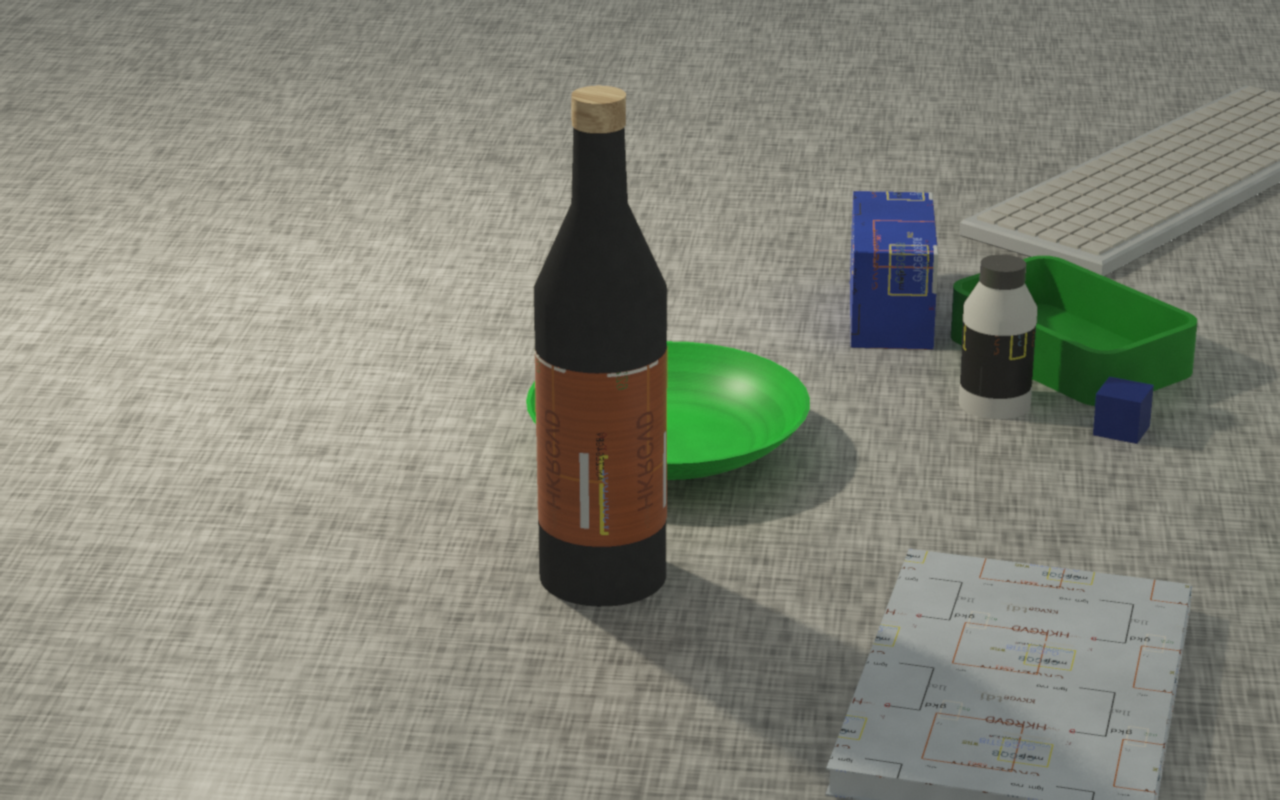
- farther from viewpoint the tray at x=1097, y=327 vs the bottle at x=601, y=380: The tray
- the keyboard at x=1144, y=187 vs the surface at x=921, y=780 closest: The surface at x=921, y=780
- the box at x=893, y=270 depth (from camera): 186 cm
- estimated depth of the surface at x=1071, y=296: 192 cm
